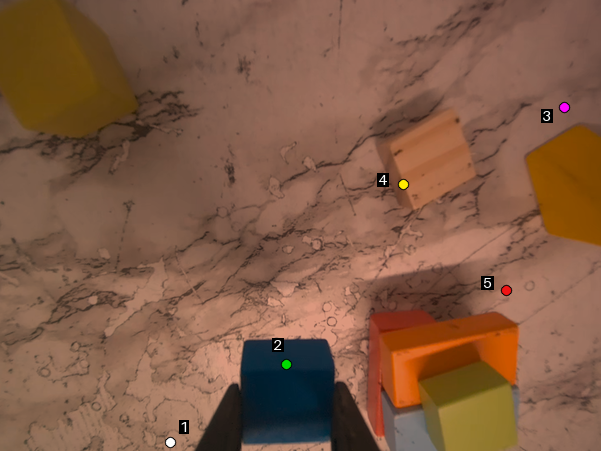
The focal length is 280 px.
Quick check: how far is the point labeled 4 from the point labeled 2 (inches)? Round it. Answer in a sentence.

Measured point to point, the point labeled 4 and the point labeled 2 are 3 inches apart.

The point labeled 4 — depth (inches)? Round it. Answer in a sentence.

The point labeled 4 has a depth from the camera of 5 inches.

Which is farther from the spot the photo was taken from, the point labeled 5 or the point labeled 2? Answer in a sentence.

Looking at the point labeled 5 and the point labeled 2, the one further back is the point labeled 5.

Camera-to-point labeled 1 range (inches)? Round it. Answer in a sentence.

The estimated depth of the point labeled 1 from the camera is 6 inches.

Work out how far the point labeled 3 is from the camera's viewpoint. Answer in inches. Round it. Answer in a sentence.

Seen from the camera, the point labeled 3 lies at a depth of 6 inches.

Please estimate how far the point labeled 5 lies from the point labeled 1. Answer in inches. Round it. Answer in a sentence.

Between the point labeled 5 and the point labeled 1, the distance is 8 inches.

